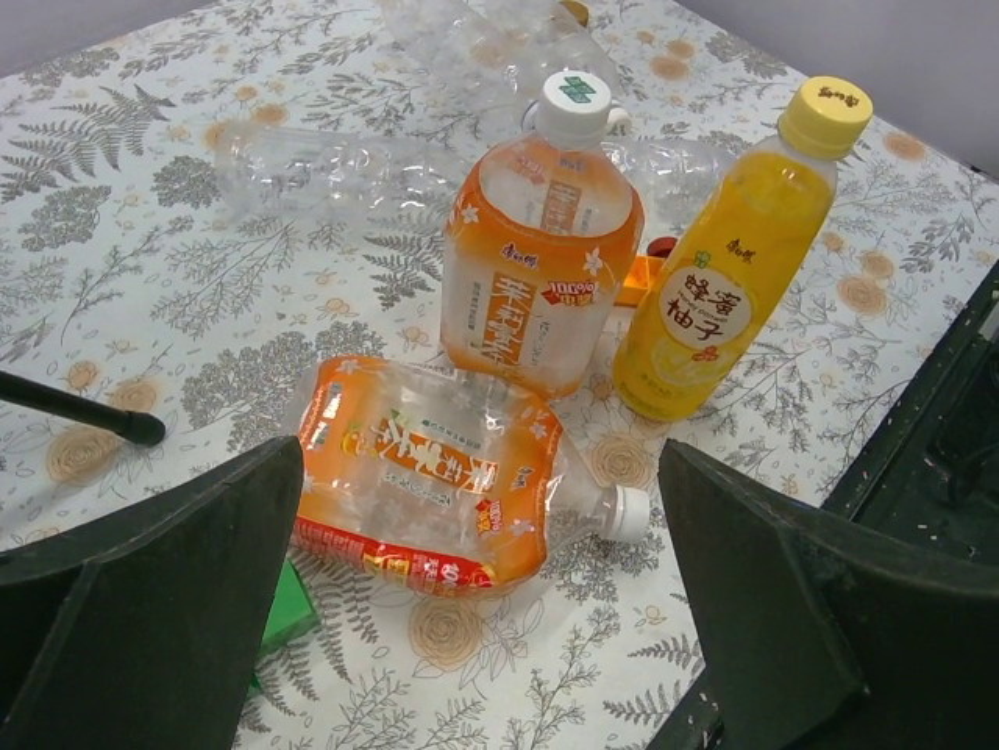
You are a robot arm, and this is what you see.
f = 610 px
The white cap at [573, 108] is where the yellow bottle has to end up. Which way does it move, left or right?
Answer:
Left.
Would the yellow cap at [828, 116] be to the left of the fingers in this picture? Yes or no?
Answer:
No.
Toward the white cap at [573, 108] in the image: is the yellow bottle moved up or down?
Answer:
Up.
To head to the yellow cap at [828, 116], should the yellow bottle move down or up in the image?
Answer:
Up.
